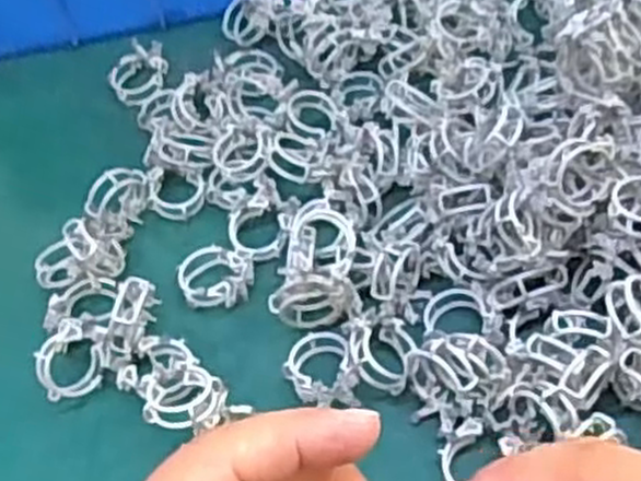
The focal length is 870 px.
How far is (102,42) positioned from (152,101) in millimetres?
63

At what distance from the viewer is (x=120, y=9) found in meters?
0.455

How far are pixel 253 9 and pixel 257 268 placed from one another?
0.514ft

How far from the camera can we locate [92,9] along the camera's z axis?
0.452m

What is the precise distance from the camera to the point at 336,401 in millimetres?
315

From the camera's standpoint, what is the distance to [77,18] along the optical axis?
45.4 cm

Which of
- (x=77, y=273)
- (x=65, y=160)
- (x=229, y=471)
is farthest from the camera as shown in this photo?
(x=65, y=160)

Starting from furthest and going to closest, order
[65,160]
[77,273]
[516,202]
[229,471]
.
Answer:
[65,160] → [77,273] → [516,202] → [229,471]

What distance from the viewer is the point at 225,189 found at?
0.383 metres

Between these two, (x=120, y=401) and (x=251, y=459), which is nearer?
(x=251, y=459)

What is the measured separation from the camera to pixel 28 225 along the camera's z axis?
0.388 metres

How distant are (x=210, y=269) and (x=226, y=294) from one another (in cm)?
1.8

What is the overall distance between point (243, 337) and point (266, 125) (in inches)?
3.88

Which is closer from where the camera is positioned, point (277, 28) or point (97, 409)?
point (97, 409)

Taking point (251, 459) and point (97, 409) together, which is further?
point (97, 409)

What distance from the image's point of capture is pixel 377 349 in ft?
1.075

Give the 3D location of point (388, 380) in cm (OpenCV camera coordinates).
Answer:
(2.5, 5.1, 31.3)

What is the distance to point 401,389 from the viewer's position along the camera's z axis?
313 mm

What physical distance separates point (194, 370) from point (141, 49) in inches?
7.59

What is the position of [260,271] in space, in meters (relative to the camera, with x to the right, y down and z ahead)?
(-0.024, 0.013, 0.355)

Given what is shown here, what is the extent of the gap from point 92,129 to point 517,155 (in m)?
0.210

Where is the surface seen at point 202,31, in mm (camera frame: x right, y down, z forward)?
(-62, -110, 461)

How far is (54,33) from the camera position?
458 millimetres
